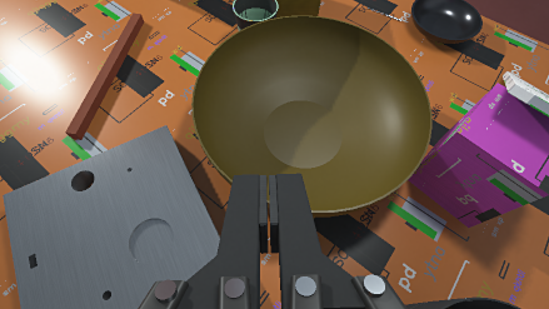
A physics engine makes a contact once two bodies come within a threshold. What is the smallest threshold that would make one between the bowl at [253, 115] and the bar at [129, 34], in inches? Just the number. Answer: 6
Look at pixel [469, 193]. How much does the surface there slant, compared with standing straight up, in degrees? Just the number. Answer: 0
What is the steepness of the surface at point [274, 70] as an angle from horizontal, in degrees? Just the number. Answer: 31
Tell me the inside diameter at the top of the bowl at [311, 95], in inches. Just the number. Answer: 9
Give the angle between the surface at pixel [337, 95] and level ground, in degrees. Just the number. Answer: 23
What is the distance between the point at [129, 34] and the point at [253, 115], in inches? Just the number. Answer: 9
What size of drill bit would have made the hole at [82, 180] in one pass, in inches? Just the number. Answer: 1
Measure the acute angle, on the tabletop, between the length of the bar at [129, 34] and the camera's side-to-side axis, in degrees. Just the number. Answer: 81
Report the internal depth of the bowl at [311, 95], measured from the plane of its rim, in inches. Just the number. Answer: 3
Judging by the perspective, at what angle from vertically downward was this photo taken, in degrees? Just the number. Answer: 26
